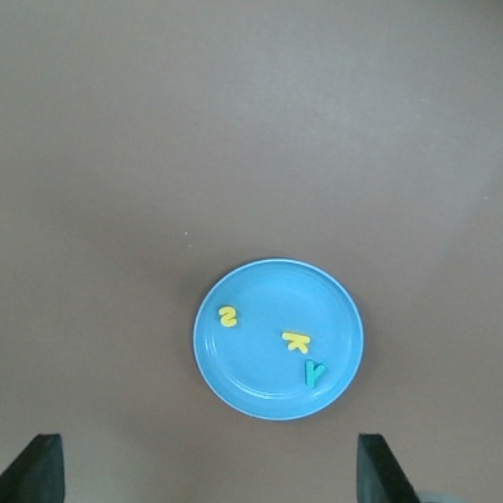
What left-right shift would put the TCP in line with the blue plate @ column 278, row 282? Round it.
5 centimetres to the right
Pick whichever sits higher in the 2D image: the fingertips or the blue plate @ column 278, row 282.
the blue plate @ column 278, row 282
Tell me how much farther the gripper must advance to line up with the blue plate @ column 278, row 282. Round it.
about 43 centimetres
